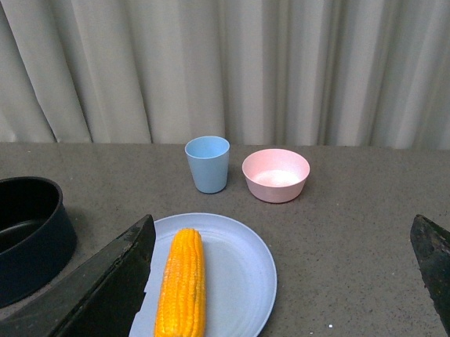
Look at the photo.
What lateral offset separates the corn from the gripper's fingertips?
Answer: 8.1 centimetres to the left
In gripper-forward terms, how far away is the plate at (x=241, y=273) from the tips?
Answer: ~19.6 centimetres
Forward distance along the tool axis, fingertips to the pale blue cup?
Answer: ~36.9 centimetres
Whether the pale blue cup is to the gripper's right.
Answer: nope
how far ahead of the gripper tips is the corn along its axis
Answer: ~12.8 centimetres
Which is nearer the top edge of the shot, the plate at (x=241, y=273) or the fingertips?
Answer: the fingertips
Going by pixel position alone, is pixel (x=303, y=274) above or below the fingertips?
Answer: below
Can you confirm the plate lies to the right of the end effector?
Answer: nope
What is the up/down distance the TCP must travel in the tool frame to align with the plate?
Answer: 27.0 centimetres down
